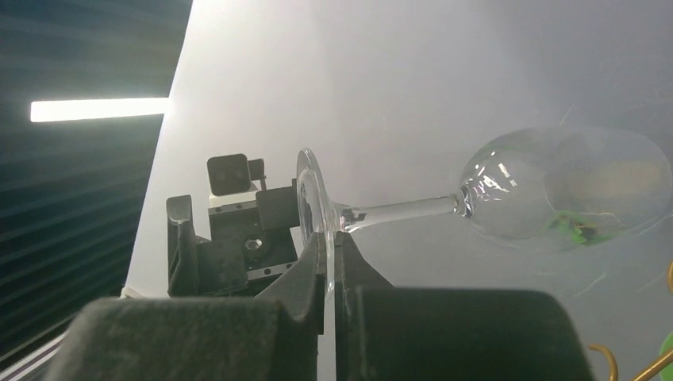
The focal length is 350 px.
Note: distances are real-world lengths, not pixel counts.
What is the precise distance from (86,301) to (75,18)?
6.628 ft

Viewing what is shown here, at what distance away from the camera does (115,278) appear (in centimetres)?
273.6

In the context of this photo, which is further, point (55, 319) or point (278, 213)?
point (55, 319)

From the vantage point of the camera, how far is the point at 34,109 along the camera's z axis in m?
1.54

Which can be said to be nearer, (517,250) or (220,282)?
(220,282)

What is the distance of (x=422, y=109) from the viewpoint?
0.52 metres

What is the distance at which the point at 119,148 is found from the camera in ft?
7.15

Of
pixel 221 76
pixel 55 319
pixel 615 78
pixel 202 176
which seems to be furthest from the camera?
pixel 55 319

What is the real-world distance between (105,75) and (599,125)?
7.225 ft

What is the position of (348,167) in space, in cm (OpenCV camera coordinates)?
(1.9, -4.6, 58.8)

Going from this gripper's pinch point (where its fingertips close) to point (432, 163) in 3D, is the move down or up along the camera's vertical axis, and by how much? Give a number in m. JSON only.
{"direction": "up", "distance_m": 0.065}

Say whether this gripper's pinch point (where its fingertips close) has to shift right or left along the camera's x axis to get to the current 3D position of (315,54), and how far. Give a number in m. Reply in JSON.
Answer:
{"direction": "left", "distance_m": 0.027}

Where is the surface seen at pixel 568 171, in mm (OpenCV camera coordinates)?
(296, -28, 436)

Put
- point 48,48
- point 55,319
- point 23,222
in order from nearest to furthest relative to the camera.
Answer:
1. point 48,48
2. point 23,222
3. point 55,319

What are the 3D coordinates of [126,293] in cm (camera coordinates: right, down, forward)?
(-51.2, 24.1, 82.9)

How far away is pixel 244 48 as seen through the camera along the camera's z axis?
59.1 centimetres

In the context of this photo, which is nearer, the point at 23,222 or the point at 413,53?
the point at 413,53

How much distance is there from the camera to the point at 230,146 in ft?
2.14

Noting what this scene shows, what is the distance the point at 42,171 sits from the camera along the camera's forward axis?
1796 millimetres

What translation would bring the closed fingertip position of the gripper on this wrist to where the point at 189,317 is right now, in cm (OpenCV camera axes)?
(-0.6, -0.6, -11.7)

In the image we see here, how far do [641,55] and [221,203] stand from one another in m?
0.54

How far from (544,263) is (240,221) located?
1.538ft

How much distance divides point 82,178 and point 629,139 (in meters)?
2.48

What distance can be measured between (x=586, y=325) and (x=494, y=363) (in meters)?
0.67

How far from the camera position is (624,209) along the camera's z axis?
434 millimetres

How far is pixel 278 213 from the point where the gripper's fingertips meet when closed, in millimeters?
190

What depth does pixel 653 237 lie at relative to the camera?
1.568 ft
